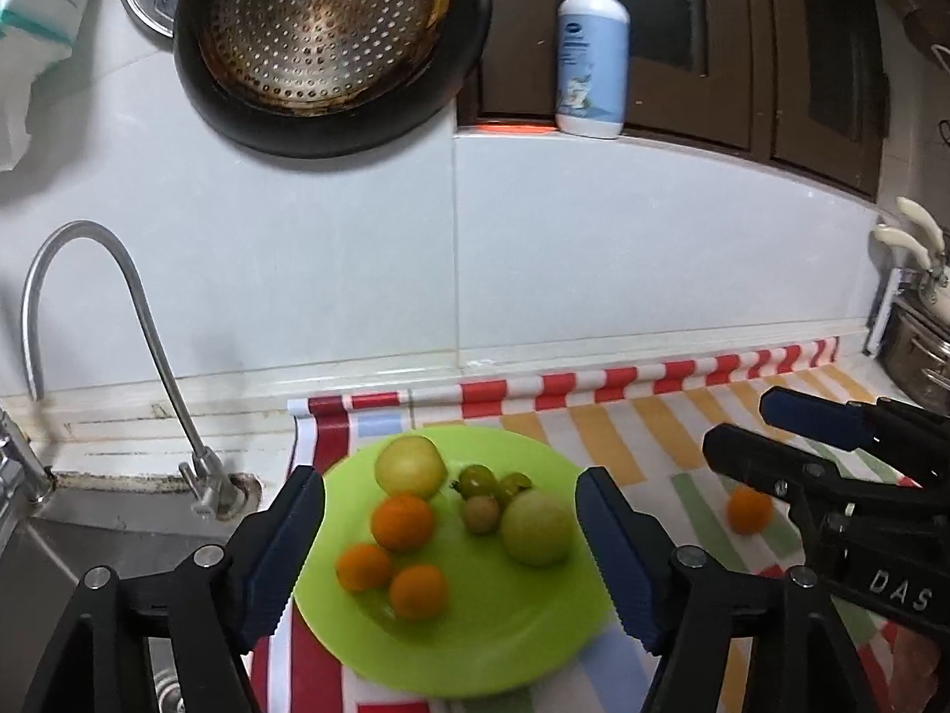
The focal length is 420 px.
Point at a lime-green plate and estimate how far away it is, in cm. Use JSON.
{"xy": [514, 619], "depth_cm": 21.7}
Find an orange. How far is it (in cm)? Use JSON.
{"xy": [403, 524], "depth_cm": 25.1}
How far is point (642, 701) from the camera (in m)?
0.161
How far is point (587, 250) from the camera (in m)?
0.342
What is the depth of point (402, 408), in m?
0.369
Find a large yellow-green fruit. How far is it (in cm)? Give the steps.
Position in the image: (411, 464)
Opposite edges: (375, 462), (446, 469)
Apparent size = √((446 - 375)² + (469 - 462)²) = 71 px
Physical size ≈ 5.0 cm
Distance = focal length × physical size / apparent size = 420 × 5.0 / 71 = 29.6 cm
